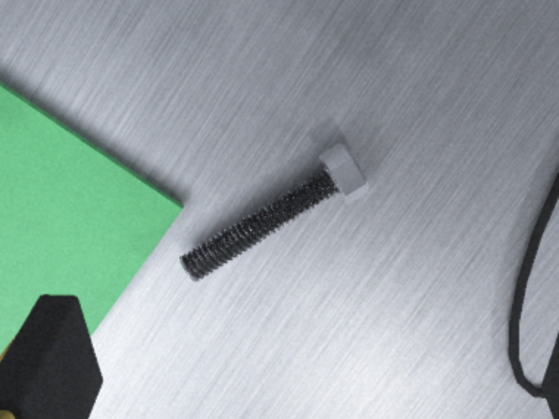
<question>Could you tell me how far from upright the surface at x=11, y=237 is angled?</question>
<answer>90°.</answer>
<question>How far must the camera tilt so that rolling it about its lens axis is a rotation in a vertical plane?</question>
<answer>79°.</answer>
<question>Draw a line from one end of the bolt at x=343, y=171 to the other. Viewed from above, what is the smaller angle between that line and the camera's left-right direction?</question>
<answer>31°.</answer>
